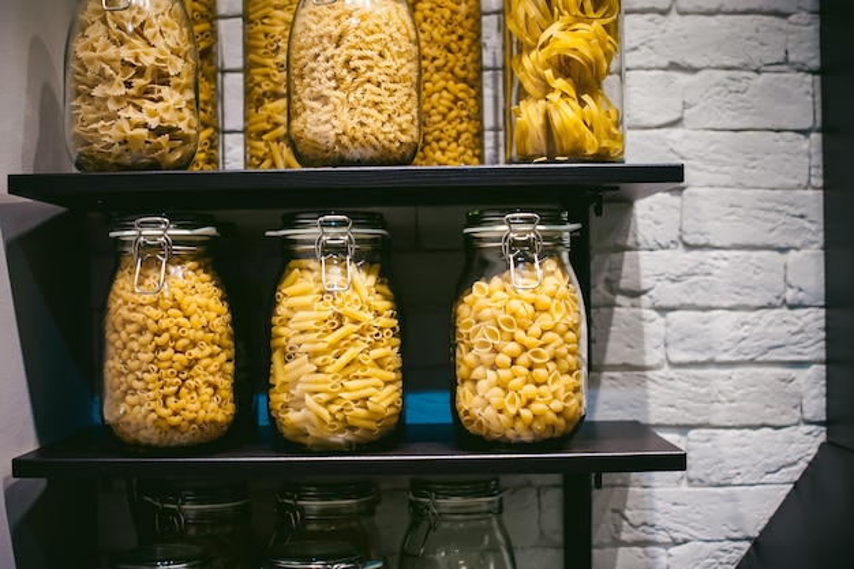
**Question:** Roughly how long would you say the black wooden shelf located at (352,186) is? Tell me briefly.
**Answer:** 0.59 meters.

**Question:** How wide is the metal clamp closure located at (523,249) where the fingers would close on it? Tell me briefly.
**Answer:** I'd estimate 0.04 meters.

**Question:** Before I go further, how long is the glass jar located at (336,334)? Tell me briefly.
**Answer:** around 0.21 meters

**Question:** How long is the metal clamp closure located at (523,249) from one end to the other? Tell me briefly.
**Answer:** Somewhere around 0.07 meters.

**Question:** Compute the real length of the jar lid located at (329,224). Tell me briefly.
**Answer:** About 0.11 meters.

